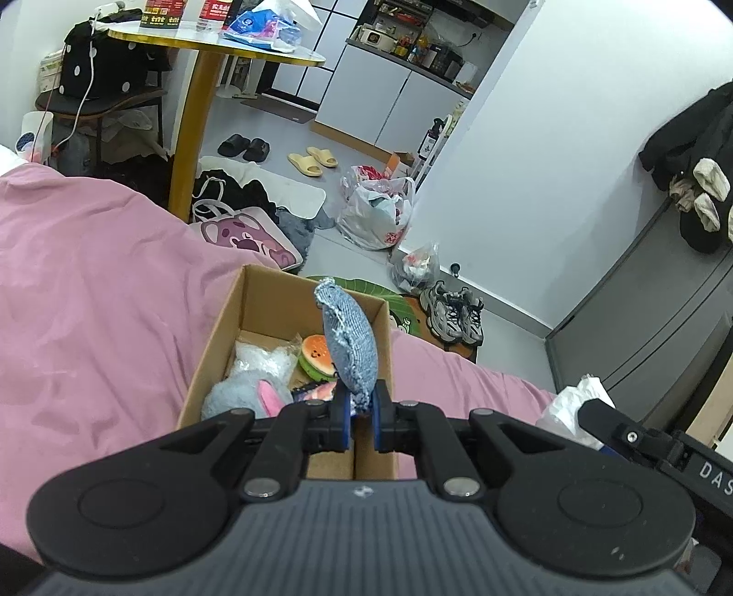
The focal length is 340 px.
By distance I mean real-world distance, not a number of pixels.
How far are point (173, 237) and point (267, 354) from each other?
22.5 centimetres

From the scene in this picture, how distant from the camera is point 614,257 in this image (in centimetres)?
115.6

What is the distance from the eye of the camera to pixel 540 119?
3.031 ft

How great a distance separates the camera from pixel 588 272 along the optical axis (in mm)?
1235

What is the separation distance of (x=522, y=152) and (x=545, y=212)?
0.26 metres

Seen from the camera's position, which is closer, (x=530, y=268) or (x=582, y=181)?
(x=582, y=181)

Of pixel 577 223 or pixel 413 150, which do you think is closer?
pixel 577 223

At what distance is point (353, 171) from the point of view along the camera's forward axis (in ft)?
5.01

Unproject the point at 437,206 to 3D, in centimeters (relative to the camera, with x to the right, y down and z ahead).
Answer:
(28.8, -37.8, 123.1)

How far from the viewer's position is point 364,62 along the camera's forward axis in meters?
1.78

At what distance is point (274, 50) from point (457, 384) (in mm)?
657

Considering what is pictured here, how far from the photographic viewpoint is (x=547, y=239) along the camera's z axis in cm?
119.8

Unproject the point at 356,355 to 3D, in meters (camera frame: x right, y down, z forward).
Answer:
(-0.002, 0.017, 0.122)

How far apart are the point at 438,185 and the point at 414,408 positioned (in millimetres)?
1203

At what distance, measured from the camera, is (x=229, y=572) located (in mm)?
37

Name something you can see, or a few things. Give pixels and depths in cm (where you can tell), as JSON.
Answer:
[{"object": "cardboard box", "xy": [270, 298], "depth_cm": 33.4}, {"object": "burger-shaped soft toy", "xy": [314, 355], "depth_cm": 32.6}, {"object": "clear plastic bag", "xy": [264, 362]}, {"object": "yellow-legged round table", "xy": [193, 129], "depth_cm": 70.2}, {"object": "pink bag", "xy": [248, 234], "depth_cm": 98.4}, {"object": "pale blue plush", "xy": [238, 394], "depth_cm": 22.5}]

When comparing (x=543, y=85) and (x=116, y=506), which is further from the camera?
(x=543, y=85)

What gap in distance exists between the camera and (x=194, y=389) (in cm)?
20.9
